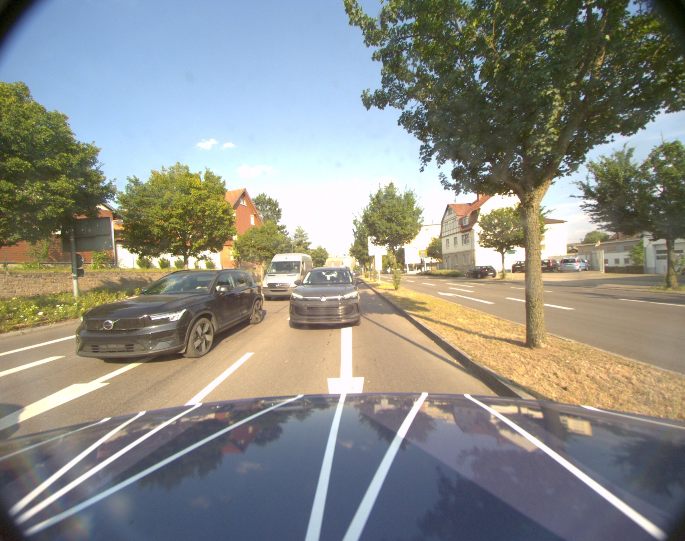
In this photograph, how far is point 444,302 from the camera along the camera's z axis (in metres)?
10.8

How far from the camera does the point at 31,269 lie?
16.1m

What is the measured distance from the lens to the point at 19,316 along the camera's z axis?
756cm

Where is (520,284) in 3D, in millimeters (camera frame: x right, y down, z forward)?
(13815, 892, 18824)

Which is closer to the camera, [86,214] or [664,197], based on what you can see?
[86,214]

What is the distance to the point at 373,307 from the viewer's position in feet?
33.8

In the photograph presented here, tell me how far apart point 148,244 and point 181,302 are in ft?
44.7

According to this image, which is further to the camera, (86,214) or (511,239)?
(511,239)

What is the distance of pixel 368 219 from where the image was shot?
526 inches

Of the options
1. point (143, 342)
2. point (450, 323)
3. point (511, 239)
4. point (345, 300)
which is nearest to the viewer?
point (143, 342)

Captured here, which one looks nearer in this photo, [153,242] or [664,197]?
[664,197]

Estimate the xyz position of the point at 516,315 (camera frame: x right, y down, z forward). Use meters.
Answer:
(5.42, 1.33, 7.54)

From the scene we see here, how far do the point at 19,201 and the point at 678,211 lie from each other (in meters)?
24.4

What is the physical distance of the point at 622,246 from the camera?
4667cm

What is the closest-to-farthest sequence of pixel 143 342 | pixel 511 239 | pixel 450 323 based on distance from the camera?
pixel 143 342
pixel 450 323
pixel 511 239

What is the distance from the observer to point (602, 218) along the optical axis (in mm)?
14224

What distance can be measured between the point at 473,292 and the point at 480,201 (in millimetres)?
11568

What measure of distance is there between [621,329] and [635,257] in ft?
142

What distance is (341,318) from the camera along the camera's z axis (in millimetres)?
5584

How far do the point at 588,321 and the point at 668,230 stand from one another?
33.4 ft

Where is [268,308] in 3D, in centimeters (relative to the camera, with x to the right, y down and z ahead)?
(-344, 161, 1100)

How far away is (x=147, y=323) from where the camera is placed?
146 inches

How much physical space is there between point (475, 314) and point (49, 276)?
24.4 meters
